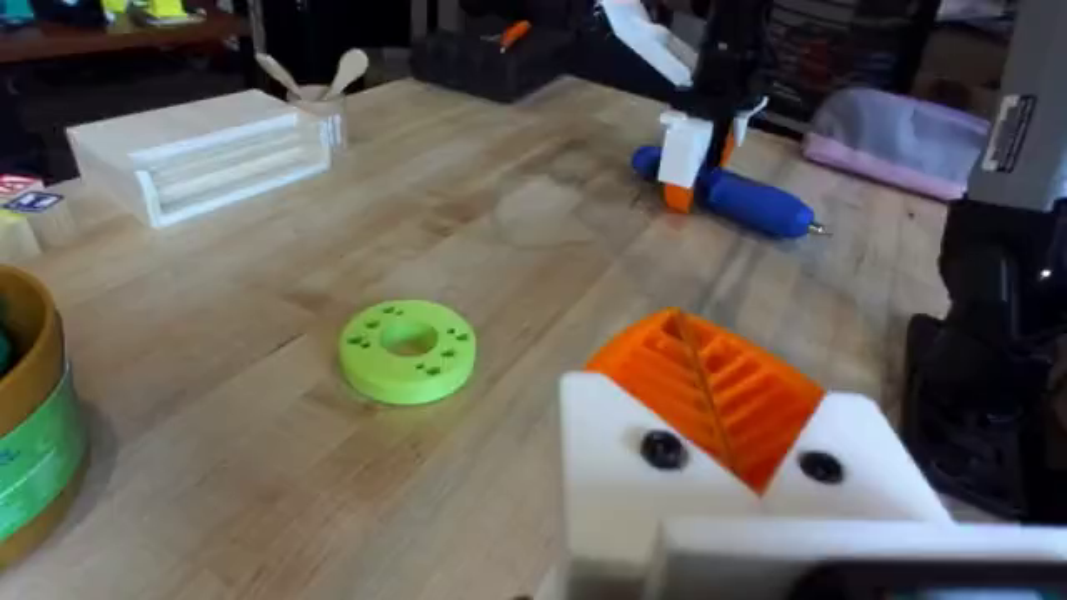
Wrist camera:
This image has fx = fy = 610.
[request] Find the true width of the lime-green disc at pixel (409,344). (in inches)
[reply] ~3.5 in
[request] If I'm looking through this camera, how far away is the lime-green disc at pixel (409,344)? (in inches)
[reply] ~16.6 in
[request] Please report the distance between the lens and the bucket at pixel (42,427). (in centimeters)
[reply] ~27.0 cm
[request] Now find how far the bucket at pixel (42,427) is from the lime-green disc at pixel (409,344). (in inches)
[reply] ~8.0 in
